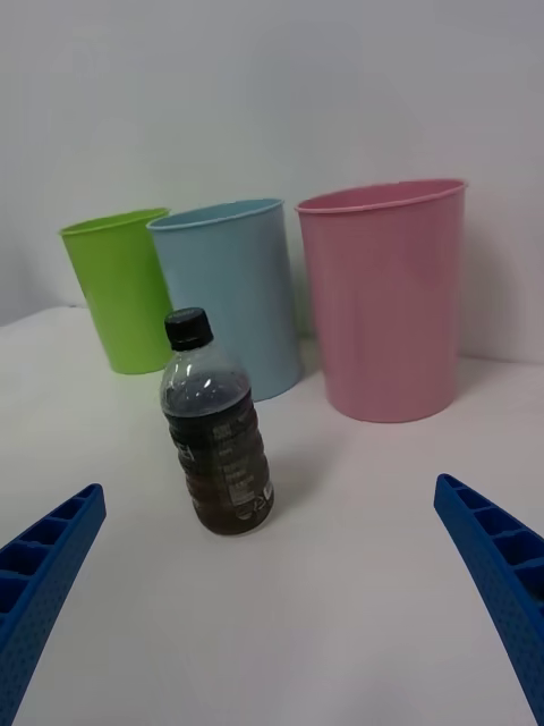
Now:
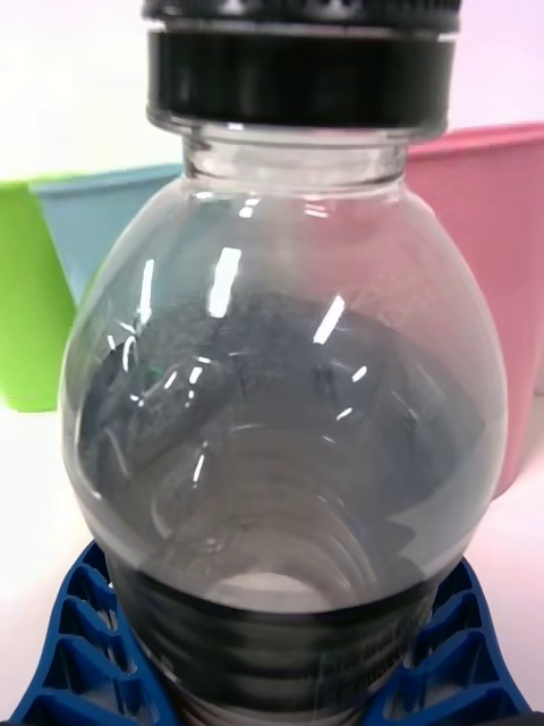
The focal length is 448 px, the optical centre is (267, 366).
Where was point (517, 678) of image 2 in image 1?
[413, 488]
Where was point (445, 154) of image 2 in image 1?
[369, 212]
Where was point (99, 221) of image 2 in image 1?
[189, 247]
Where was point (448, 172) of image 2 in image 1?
[371, 221]
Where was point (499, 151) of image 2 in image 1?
[396, 209]
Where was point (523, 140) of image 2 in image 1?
[408, 203]
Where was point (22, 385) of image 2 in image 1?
[127, 355]
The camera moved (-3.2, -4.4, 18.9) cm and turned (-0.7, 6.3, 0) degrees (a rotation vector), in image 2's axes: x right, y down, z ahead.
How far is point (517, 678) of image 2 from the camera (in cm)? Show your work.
Same point in image 1: (413, 488)
Lens distortion: too large to triangulate
Estimated depth ≈ 20.0 cm
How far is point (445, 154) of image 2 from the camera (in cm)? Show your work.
Same point in image 1: (369, 212)
Lens distortion: small
Corrected for the turn = (369, 212) rotated by (0.7, -6.3, 0) degrees = (319, 209)
Disparity in x = 319 - 445 = -126 px
Pixels from centre = 319 - 267 = 52 px
Depth = (focal length · move right - pixels from centre · move ahead) / disparity = (448 · (-3.2) - 52 · 18.9) / (-126) = (-1433.6 - 982.8) / (-126) = -2416.4 / (-126) = 19.2 cm
